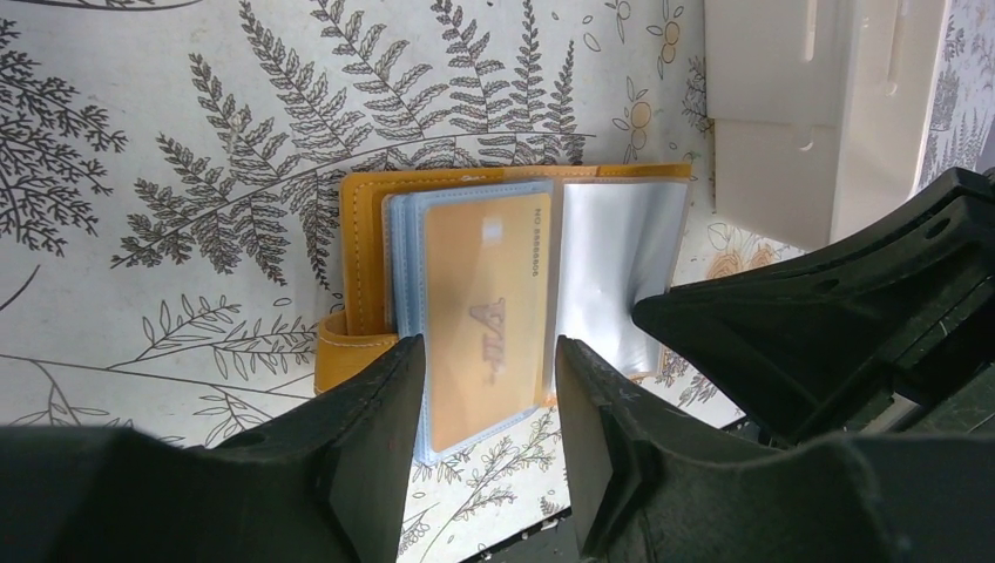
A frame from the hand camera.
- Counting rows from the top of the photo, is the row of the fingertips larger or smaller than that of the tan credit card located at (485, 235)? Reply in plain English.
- The row number is larger for the fingertips.
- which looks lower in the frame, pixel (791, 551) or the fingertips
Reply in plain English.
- In the frame, pixel (791, 551) appears lower than the fingertips.
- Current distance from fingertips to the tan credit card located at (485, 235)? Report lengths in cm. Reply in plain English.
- Distance from the claw tips to the tan credit card located at (485, 235) is estimated at 3.9 cm.
